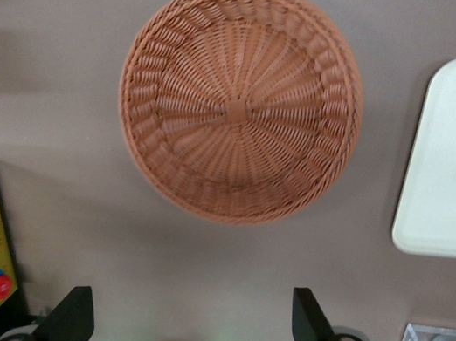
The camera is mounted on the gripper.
[request] am i left of the tray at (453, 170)
Return a boolean.
[reply] true
[request] How would you describe where the basket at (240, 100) is, relative to the fingers, on all three gripper axes? [centimeters]
[reply] 4.0 centimetres right, 11.2 centimetres up, 29.9 centimetres forward
[request] If the end effector travels 13 centimetres straight along where it's pointed, does it stop short of the tray? Return a boolean.
[reply] true
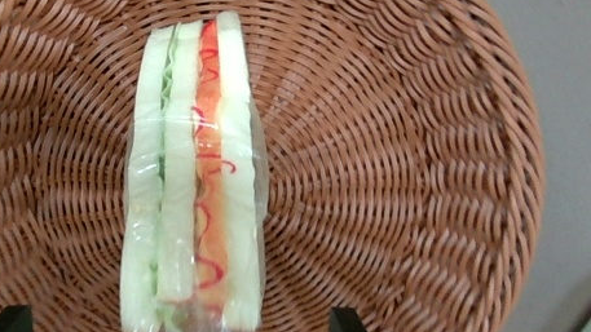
[request] am i left of the basket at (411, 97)
Return a boolean.
[reply] true
[request] How would you describe where the sandwich is, relative to the fingers, on all three gripper axes? [centimeters]
[reply] 0.2 centimetres right, 3.7 centimetres up, 2.7 centimetres forward
[request] If the end effector travels 4.9 centimetres straight along where it's pointed, does it stop short of the basket? Return a boolean.
[reply] true
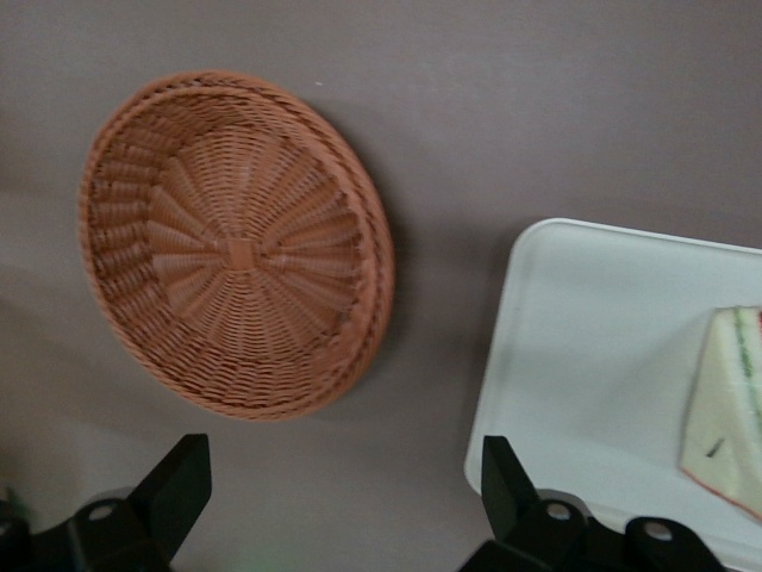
[request] am i left of the sandwich
Return a boolean.
[reply] true
[request] If the end effector travels 50 centimetres straight along where it's pointed, does it stop short of the tray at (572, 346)? Return a boolean.
[reply] false
